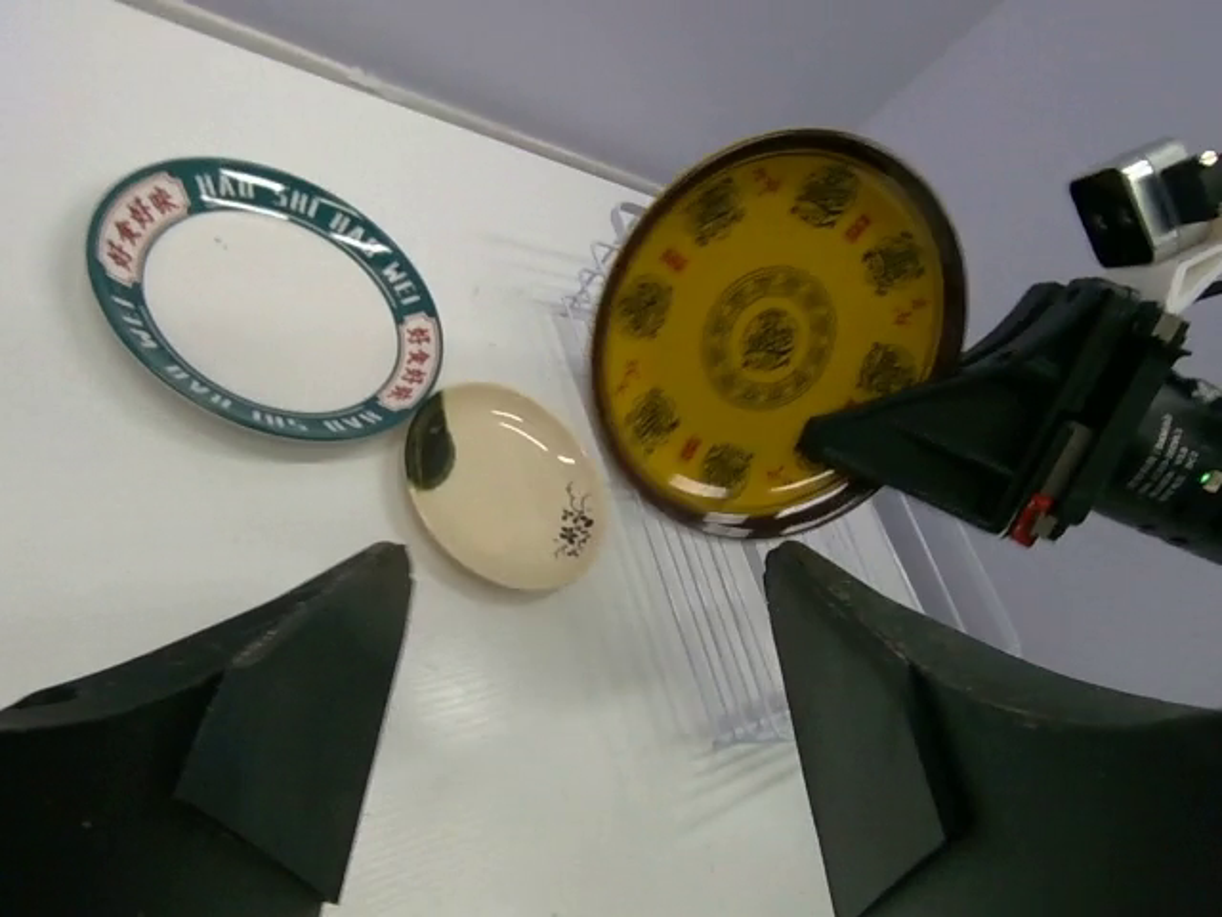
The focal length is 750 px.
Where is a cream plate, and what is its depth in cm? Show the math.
Pixel: (506, 484)
Endpoints: (421, 406), (585, 570)
Size in pixels = sqrt((585 - 421)^2 + (570 - 406)^2) = 232 px
Real size ≈ 14.9 cm
Distance from the camera = focal length * real size / size in pixels = 750 * 14.9 / 232 = 48.2 cm
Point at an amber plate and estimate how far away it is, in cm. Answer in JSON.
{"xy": [774, 325], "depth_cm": 27.6}
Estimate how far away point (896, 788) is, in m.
0.082
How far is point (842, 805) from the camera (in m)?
0.102
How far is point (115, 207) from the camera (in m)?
0.391
